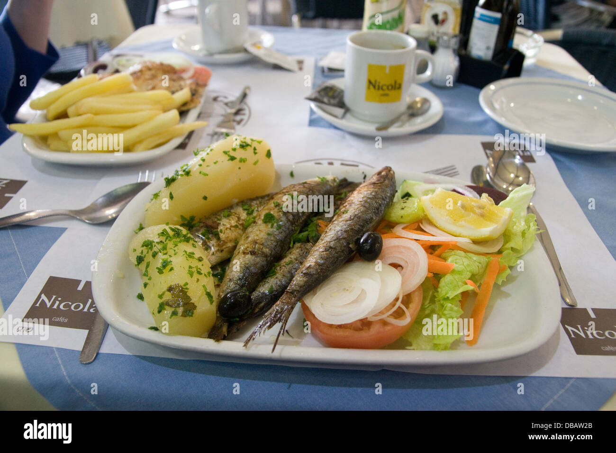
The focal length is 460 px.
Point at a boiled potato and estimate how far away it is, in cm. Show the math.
Position in the image: (213, 182)
Endpoints: (145, 217), (270, 151)
Apparent span = sqrt((270 - 145)^2 + (217 - 151)^2) = 141 px
Real span ≈ 11.0 cm
Distance = focal length * real span / apparent span = 460 * 11.0 / 141 = 35.9 cm
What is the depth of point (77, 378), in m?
0.268
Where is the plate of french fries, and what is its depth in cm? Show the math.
Position in the image: (111, 119)
Endpoints: (11, 128), (199, 106)
Apparent span = sqrt((199 - 11)^2 + (128 - 106)^2) = 189 px
Real span ≈ 17.9 cm
Distance = focal length * real span / apparent span = 460 * 17.9 / 189 = 43.6 cm
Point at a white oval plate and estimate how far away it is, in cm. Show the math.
Position in the image: (498, 334)
Endpoints: (92, 286), (557, 320)
Apparent span = sqrt((557 - 92)^2 + (320 - 286)^2) = 466 px
Real span ≈ 29.6 cm
Distance = focal length * real span / apparent span = 460 * 29.6 / 466 = 29.2 cm
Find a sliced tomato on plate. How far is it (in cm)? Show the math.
Position in the image: (365, 327)
Endpoints: (313, 333), (416, 317)
Apparent span = sqrt((416 - 313)^2 + (333 - 317)^2) = 104 px
Real span ≈ 6.3 cm
Distance = focal length * real span / apparent span = 460 * 6.3 / 104 = 27.9 cm
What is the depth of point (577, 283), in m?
0.332
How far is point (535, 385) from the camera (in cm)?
27.3
